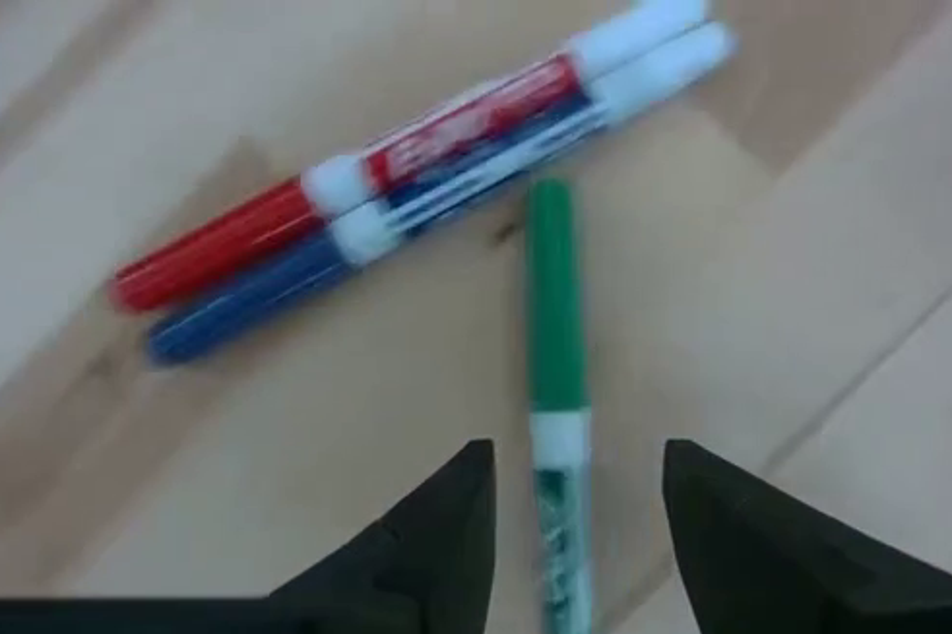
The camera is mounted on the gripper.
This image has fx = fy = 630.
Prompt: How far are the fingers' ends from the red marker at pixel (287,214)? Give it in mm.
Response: 76 mm

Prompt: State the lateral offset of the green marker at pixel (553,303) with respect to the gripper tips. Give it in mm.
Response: 4 mm left

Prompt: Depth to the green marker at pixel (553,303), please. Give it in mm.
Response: 127 mm

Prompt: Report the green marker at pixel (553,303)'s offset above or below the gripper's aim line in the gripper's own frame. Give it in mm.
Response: 20 mm up

